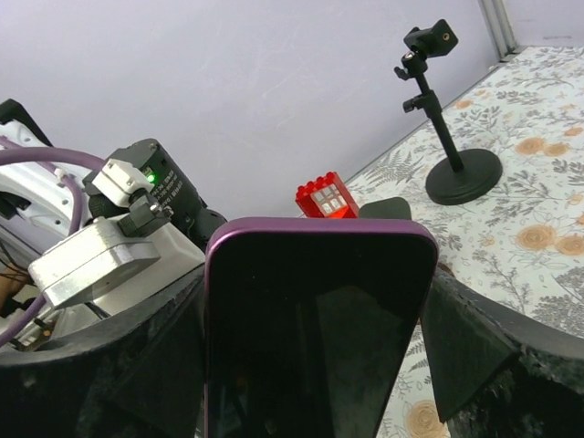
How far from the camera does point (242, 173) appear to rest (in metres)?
0.816

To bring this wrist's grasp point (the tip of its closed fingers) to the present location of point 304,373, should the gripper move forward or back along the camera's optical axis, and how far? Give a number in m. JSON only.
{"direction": "back", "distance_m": 0.018}

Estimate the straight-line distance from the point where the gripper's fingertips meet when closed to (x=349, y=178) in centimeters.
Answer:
68.2

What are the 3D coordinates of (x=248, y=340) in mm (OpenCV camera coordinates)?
(-14, 39, 126)

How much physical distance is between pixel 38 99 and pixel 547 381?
0.807m

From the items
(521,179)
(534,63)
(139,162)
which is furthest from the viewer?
(534,63)

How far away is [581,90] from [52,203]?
70.8 cm

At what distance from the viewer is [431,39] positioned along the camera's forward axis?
45.4cm

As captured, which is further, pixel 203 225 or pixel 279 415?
pixel 203 225

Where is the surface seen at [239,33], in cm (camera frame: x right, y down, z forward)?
(-9.3, -33.1, 71.4)

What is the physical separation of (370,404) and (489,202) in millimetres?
454

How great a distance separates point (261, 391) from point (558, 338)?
0.303ft

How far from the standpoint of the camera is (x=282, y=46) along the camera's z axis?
739 millimetres

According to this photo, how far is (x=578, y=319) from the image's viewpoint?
0.338 metres

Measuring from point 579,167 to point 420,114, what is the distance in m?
0.435

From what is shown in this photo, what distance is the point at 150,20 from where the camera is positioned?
676 millimetres

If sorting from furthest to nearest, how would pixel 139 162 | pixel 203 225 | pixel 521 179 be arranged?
pixel 521 179
pixel 203 225
pixel 139 162

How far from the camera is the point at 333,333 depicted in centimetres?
12.6

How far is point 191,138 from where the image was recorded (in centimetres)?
76.6

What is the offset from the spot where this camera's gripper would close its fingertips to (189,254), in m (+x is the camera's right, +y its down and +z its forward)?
(-0.065, -0.001, 0.067)

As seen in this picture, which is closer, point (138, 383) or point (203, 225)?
point (138, 383)

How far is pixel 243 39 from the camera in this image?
2.361ft

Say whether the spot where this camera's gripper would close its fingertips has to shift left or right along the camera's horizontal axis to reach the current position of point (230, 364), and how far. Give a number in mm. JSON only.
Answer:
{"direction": "left", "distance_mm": 30}

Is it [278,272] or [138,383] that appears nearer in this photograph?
[138,383]

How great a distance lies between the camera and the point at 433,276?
114 mm

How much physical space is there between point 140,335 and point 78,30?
730mm

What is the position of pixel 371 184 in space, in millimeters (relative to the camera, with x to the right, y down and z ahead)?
(147, -63, 718)
